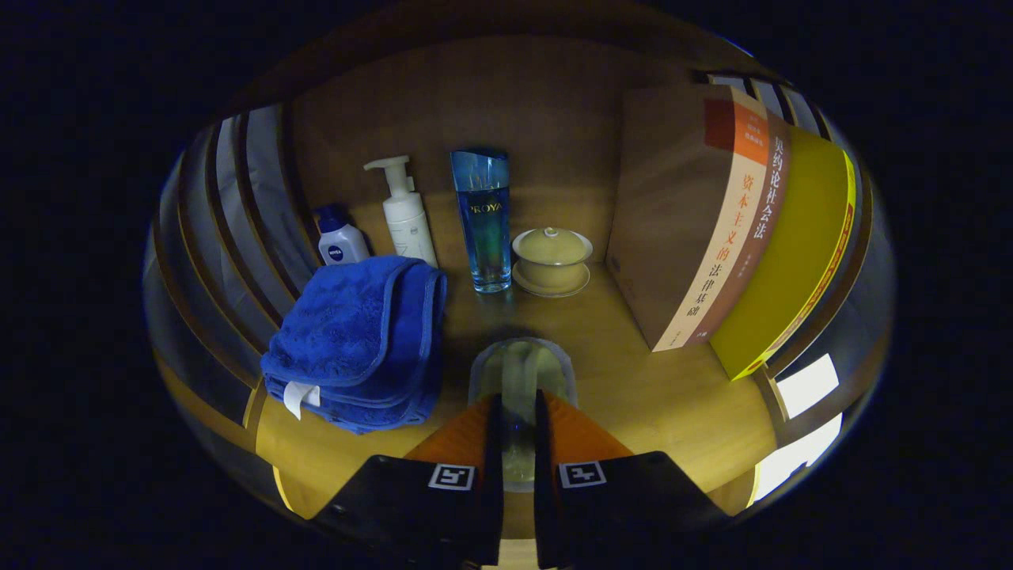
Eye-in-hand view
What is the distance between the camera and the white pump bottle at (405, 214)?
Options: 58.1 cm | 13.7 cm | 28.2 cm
28.2 cm
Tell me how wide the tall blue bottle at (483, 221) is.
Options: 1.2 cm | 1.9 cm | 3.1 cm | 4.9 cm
4.9 cm
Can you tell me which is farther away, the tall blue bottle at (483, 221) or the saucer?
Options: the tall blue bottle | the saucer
the saucer
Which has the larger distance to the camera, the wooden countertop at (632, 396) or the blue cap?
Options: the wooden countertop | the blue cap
the blue cap
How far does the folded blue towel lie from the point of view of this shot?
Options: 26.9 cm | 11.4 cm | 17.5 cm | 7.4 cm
17.5 cm
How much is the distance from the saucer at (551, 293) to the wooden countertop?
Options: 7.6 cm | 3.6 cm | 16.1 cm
16.1 cm
